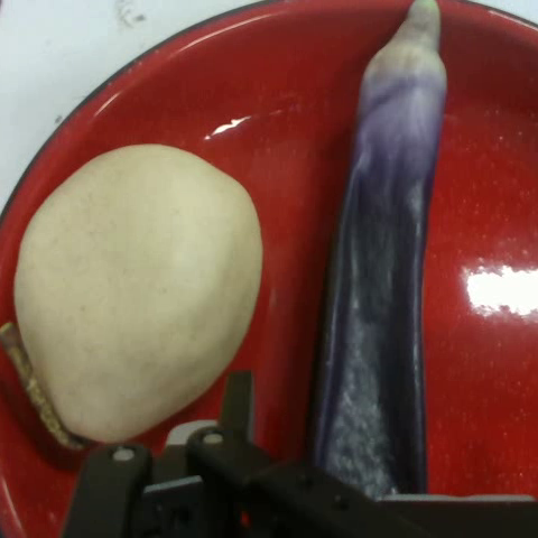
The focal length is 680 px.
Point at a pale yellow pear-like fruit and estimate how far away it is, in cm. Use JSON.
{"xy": [136, 293], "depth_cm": 19.0}
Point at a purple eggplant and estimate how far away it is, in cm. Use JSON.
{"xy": [389, 281], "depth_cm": 21.1}
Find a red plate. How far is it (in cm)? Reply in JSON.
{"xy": [523, 202], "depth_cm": 25.4}
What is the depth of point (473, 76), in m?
0.256
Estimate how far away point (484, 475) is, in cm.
22.4
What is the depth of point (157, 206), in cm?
19.8
